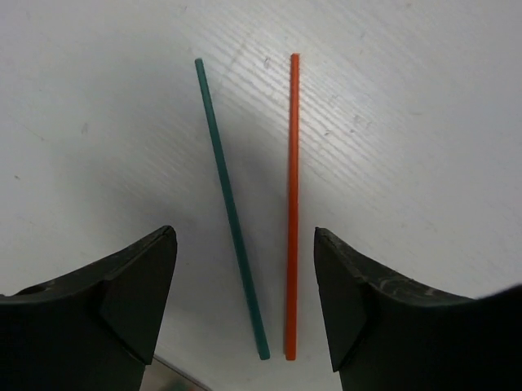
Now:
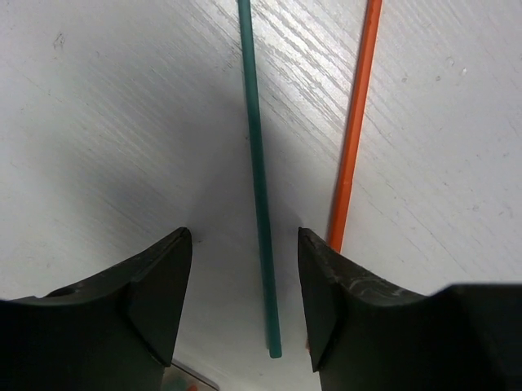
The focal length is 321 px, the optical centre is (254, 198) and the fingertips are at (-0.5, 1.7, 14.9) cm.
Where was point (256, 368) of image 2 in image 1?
[244, 373]
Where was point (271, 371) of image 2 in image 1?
[257, 376]
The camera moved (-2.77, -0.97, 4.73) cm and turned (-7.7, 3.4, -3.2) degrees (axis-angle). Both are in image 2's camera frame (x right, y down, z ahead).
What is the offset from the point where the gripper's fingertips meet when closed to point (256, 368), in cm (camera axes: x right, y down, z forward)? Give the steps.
Same point in image 1: (244, 373)
Lens distortion: small
Without the rotation = (244, 373) rotated by (7.7, -3.4, 3.2) degrees = (218, 320)
Disparity in y = 320 - 368 = -48 px
Pixels from centre = 320 - 198 = 122 px
Depth = (focal length * move down - pixels from centre * move ahead) / disparity = (321 * (-0.97) - 122 * 4.73) / (-48) = (-311.37 - 577.06) / (-48) = -888.43 / (-48) = 18.5 cm
Right of the camera = (x - centre x) * depth / focal length = (256 - 254) * 18.5 / 321 = 0.1 cm
Down from the camera = (y - centre y) * depth / focal length = (368 - 198) * 18.5 / 321 = 9.8 cm
From the fingertips = (right, down, depth) - fingertips = (0.1, 9.8, 18.5) - (-0.5, 1.7, 14.9) = (0.6, 8.1, 3.6) cm
Is that point where the fingertips would close? no
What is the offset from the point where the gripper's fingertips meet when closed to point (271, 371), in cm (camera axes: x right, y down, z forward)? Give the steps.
Same point in image 1: (257, 376)
Lens distortion: small
Without the rotation = (257, 376) rotated by (7.7, -3.4, 3.2) degrees = (230, 323)
Disparity in y = 323 - 371 = -48 px
Pixels from centre = 323 - 198 = 125 px
Depth = (focal length * move down - pixels from centre * move ahead) / disparity = (321 * (-0.97) - 125 * 4.73) / (-48) = (-311.37 - 591.25) / (-48) = -902.62 / (-48) = 18.8 cm
Right of the camera = (x - centre x) * depth / focal length = (271 - 254) * 18.8 / 321 = 1.0 cm
Down from the camera = (y - centre y) * depth / focal length = (371 - 198) * 18.8 / 321 = 10.1 cm
From the fingertips = (right, down, depth) - fingertips = (1.0, 10.1, 18.8) - (-0.5, 1.7, 14.9) = (1.5, 8.4, 3.9) cm
Is that point where the fingertips would close? no
